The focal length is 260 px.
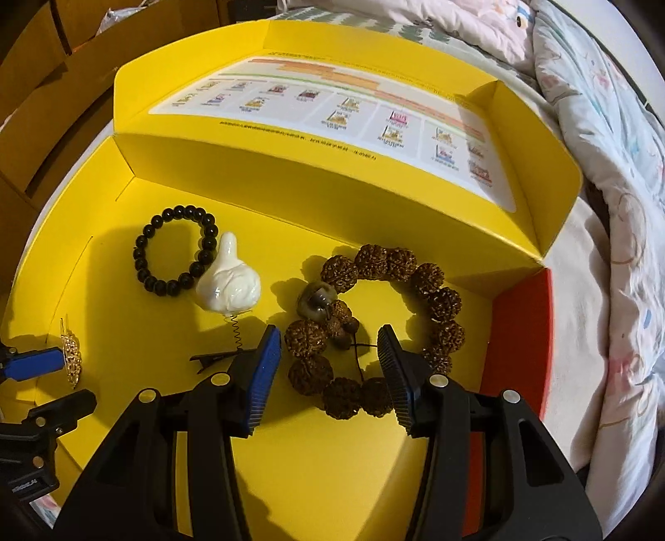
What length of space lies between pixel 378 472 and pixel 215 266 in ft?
0.443

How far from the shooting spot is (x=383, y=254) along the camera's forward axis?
5.49 inches

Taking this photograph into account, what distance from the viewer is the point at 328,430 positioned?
0.112 meters

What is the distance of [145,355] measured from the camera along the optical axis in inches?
4.68

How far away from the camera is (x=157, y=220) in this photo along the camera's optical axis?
0.153m

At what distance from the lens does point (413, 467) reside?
0.104 m

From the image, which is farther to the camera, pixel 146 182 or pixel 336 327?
pixel 146 182

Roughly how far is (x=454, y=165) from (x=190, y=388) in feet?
0.660

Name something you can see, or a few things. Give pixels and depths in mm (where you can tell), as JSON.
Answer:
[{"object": "white bird clip", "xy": [227, 285], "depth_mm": 109}, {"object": "brown seed bracelet", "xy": [374, 328]}, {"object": "black bead bracelet", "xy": [176, 250]}]

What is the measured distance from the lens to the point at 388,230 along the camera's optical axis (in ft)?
0.454

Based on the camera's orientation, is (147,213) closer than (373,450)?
No

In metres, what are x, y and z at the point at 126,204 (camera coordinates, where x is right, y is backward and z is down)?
(-0.174, -0.166, -0.054)

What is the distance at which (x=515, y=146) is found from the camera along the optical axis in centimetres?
15.8

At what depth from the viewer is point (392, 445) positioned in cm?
10.9

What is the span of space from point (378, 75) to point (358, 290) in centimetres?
24.3

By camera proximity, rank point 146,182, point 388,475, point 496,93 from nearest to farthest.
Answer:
point 388,475 → point 146,182 → point 496,93

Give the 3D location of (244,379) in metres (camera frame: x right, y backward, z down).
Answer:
(-0.028, -0.077, 0.037)

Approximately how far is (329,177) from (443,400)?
0.108 metres
